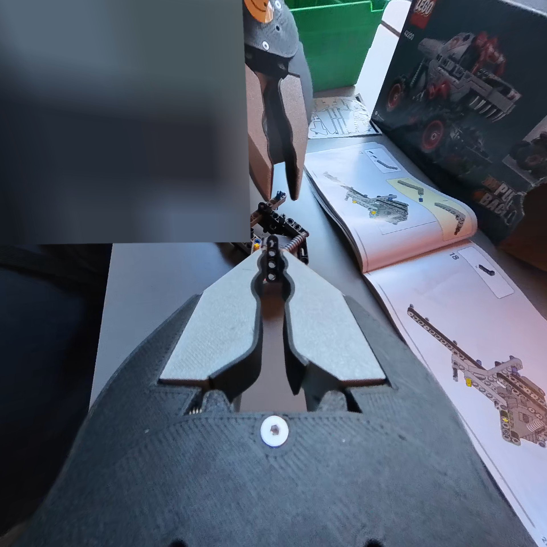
- What's the depth of the point at (339, 193) in this frame, in mm?
- roughly 260 millimeters
- How far back is the point at (308, 59) relative to the point at (189, 390), as seen by the camera, in mm?
- roughly 287 millimeters
- Checking: how far is the point at (339, 193) from the point at (189, 390), in mm?
- roughly 253 millimeters
- depth of the point at (132, 423)
Give it in mm.
- roughly 54 millimeters
- Depth of the point at (219, 446) from the viewer, in mm?
- roughly 47 millimeters
- Is it the case that the point at (79, 340) is closer to the camera than the point at (156, 351)?
- no
- how far is the point at (219, 446) from the point at (132, 423) in real life
Give it in mm.
- roughly 23 millimeters
